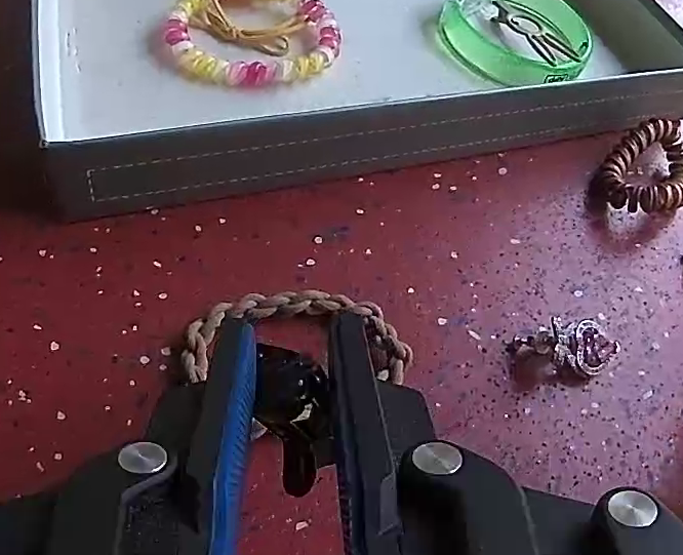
Prompt: Estimate how far from the lens the point at <551, 522> is. Tell me briefly.
Response: The scene depth at the point at <551, 522> is 3.1 inches.

Prompt: How far would I have to move to get from the point at <512, 230> to the point at <77, 238> in a straight line? Answer in a sentence.
Response: A straight line from the point at <512, 230> to the point at <77, 238> would be 6.0 inches long.

Prompt: how far apart the point at <551, 522> and the point at <250, 300>
Answer in a sentence.
Response: Between the point at <551, 522> and the point at <250, 300>, the distance is 4.9 inches.

Prompt: Please tell me the depth of the point at <112, 63> as seen from the camera. Answer in a sentence.
Response: The estimated depth of the point at <112, 63> from the camera is 9.3 inches.

Prompt: If I'm looking through this camera, how far away is the point at <292, 15>? Answer in a sentence.
Response: Along the camera's viewing axis, the point at <292, 15> is 10.3 inches out.

Prompt: If I'm looking through this camera, how far away is the point at <527, 389>? Tell me briefly.
Response: The scene depth at the point at <527, 389> is 7.6 inches.

Prompt: Which one is closer up, the point at <512, 230> or the point at <77, 238>? Answer in a sentence.
Response: Measured from the camera, the closer of the point at <512, 230> and the point at <77, 238> is the point at <77, 238>.

Prompt: what is distance between the point at <527, 389> and the point at <112, 63>
Answer in a sentence.
Response: The actual distance between the point at <527, 389> and the point at <112, 63> is close to 7.9 inches.

